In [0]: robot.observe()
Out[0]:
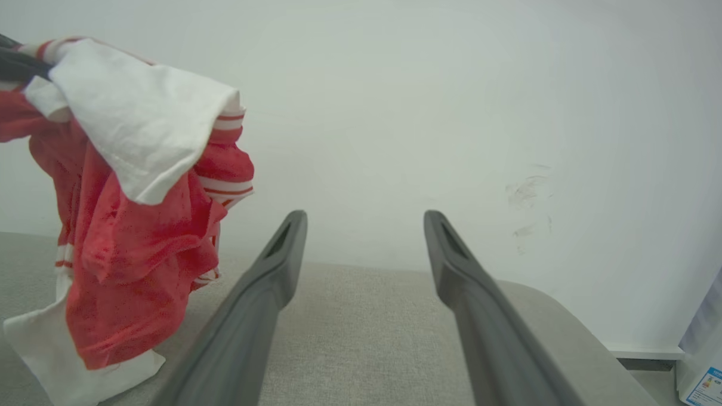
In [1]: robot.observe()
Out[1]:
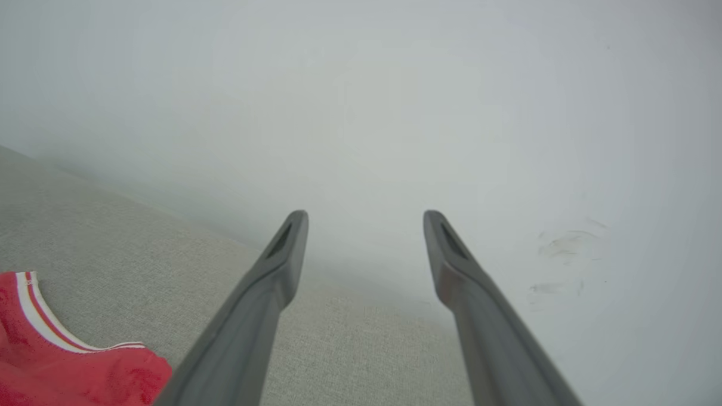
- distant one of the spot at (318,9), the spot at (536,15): The spot at (318,9)
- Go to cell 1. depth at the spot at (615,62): 36.5cm
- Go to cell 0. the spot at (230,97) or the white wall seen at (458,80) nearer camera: The spot at (230,97)
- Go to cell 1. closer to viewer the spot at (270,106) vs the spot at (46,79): The spot at (270,106)
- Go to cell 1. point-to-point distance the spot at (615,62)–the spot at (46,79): 104.0cm
